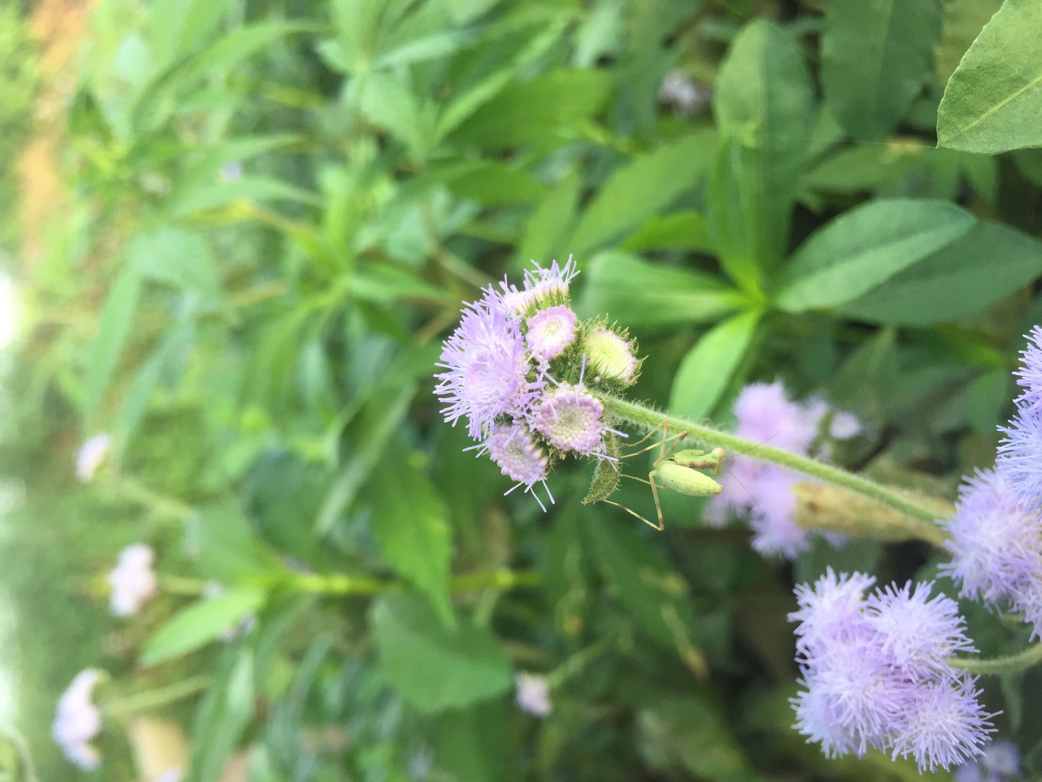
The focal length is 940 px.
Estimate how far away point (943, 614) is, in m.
0.069
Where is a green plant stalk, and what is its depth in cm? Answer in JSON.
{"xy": [777, 458], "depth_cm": 7.2}
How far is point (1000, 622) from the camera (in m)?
0.073
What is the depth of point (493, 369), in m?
0.066
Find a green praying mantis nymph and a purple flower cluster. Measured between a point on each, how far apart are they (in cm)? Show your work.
Green praying mantis nymph: at (675, 470), depth ~ 6.7 cm
Purple flower cluster: at (532, 375), depth ~ 6.6 cm
Gap across the image ~ 1.2 cm
Depth gap = 6.7 - 6.6 = 0.1 cm
Straight-line distance = sqrt(gap across the image**2 + depth gap**2) = sqrt(1.2**2 + 0.1**2) = 1.2 cm
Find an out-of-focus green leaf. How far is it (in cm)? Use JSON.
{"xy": [758, 148], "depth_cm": 11.1}
